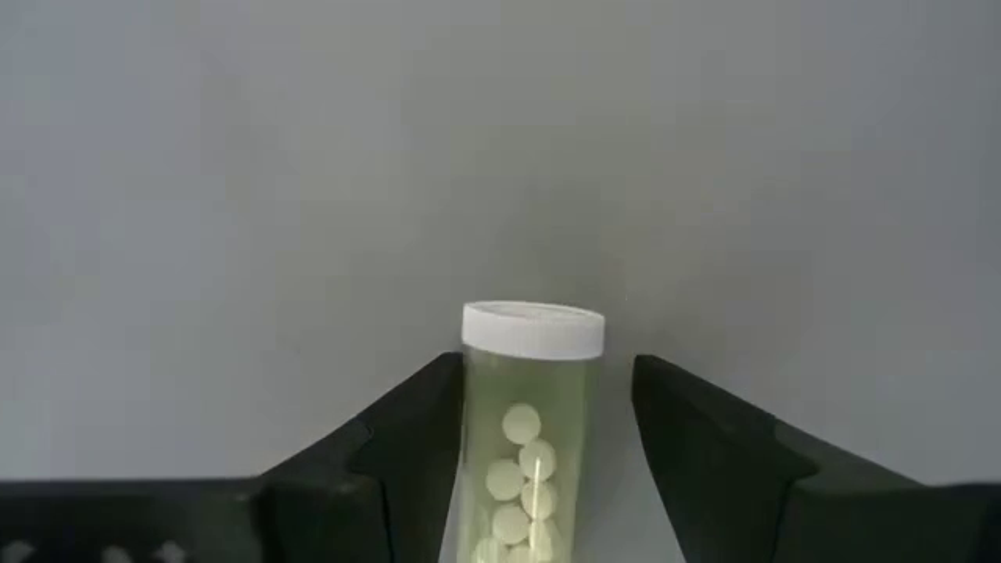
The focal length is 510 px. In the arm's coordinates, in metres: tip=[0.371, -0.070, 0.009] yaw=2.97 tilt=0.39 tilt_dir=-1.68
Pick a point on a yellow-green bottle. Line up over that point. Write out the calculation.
Yellow-green bottle: pixel (527, 423)
Going straight down, the gripper lands at: (551, 375)
Gap right in the image ≈ -0.006 m
Gap up in the image ≈ -0.008 m
Image right, in the arm's axes = (cos(yaw), sin(yaw)) = (cos(2.97), sin(2.97)) = (-0.985, 0.171)
Image up, in the arm's axes = (-sin(yaw), cos(yaw)) = (-0.171, -0.985)
Move = gap right × image right + gap up × image up = -0.006 × (-0.985, 0.171) + (-0.008) × (-0.171, -0.985) = (0.007, 0.007) m
Target = tip + move = (0.371, -0.070) + (0.007, 0.007) = (0.378, -0.063) m
Distance to move = √(0.007² + 0.007²) = 0.010 m
Lined up already (within 0.02 m)? 0.010 < 0.02, so yes
